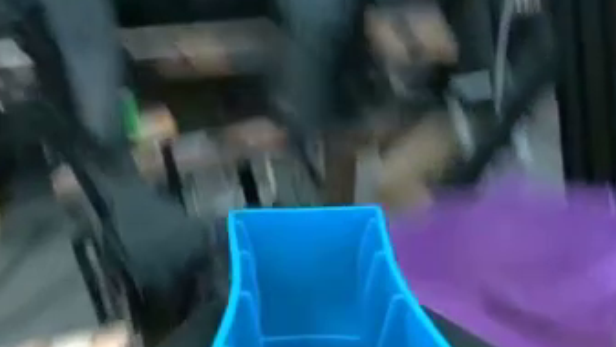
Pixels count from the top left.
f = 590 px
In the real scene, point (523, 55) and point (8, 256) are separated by 4410 mm, point to point.
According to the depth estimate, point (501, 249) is 449 mm from the camera.
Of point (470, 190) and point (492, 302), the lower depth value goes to point (492, 302).
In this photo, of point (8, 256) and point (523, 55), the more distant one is point (8, 256).
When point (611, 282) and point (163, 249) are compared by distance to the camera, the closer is point (611, 282).
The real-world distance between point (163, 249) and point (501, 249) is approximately 255 mm.
